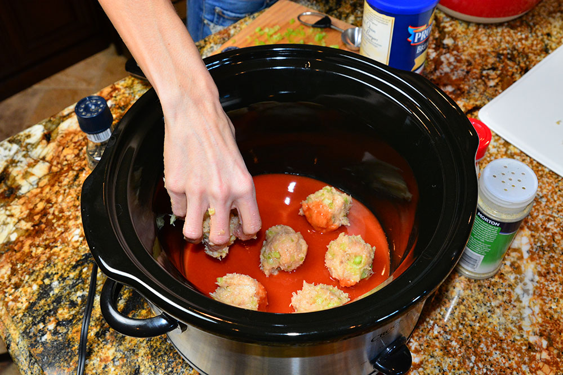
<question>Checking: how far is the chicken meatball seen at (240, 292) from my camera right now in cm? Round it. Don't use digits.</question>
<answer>sixty-three centimetres</answer>
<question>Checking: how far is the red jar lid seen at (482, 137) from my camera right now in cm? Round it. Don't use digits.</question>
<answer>sixty-six centimetres</answer>
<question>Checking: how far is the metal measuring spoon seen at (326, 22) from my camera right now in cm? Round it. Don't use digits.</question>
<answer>eighty-eight centimetres</answer>
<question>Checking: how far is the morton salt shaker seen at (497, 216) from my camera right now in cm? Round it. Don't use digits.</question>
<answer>sixty-three centimetres</answer>
